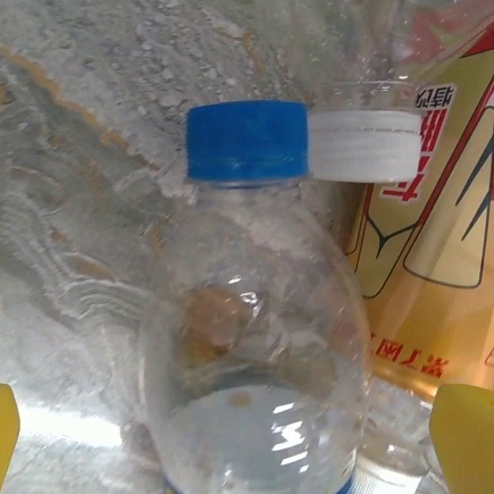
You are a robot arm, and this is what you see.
<question>Sweeping your eyes across this photo in one direction, from which side, left or right, should you start so that the white cap at column 356, row 144 is seen before the blue cap at column 240, row 141?</question>
<answer>Right</answer>
<question>To pan the camera from the white cap at column 356, row 144 toward the blue cap at column 240, row 141, which way should it turn, left or right?</question>
<answer>Left</answer>
